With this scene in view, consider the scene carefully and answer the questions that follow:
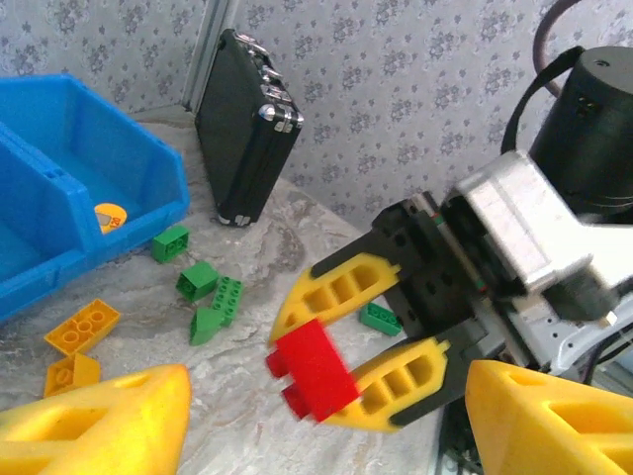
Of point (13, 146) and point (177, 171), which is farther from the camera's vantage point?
point (177, 171)

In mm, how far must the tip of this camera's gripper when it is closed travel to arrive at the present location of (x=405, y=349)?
83

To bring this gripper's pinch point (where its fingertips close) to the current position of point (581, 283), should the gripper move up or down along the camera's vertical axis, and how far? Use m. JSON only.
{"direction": "up", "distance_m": 0.021}

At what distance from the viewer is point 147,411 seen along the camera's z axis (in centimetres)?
7.4

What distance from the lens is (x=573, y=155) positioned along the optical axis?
17.4 centimetres

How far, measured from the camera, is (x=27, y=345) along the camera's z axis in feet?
1.209

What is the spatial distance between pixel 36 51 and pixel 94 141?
0.466 feet

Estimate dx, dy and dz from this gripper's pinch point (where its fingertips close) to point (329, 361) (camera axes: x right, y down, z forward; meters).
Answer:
(0.002, 0.012, 0.054)

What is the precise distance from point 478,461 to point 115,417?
549mm

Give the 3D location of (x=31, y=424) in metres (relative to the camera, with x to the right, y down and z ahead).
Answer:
(-0.049, 0.031, 0.065)

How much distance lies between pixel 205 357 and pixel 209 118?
1.428ft

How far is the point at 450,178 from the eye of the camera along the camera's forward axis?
76.2 centimetres

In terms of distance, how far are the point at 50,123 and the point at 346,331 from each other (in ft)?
1.671

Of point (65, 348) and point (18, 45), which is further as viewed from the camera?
point (18, 45)

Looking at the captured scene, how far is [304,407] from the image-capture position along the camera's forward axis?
14.8cm

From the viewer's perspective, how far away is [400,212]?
0.655 feet

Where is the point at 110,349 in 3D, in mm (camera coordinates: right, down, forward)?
(-220, 116, 401)

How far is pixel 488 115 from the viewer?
690 mm

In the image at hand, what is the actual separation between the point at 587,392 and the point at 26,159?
0.478 m

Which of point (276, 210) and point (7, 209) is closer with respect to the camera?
point (7, 209)

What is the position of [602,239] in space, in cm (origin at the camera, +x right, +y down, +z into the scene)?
(8.5, 0.1, 11.6)

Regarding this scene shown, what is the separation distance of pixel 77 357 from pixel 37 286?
8.3 centimetres

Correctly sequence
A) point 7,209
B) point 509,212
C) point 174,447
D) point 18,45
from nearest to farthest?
1. point 174,447
2. point 509,212
3. point 7,209
4. point 18,45

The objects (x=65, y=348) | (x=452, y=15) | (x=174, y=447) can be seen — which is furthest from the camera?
(x=452, y=15)

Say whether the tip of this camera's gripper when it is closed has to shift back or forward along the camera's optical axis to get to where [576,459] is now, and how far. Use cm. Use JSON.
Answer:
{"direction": "back", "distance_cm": 3.9}

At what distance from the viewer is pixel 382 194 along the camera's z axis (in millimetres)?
832

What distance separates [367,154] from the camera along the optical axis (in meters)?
0.808
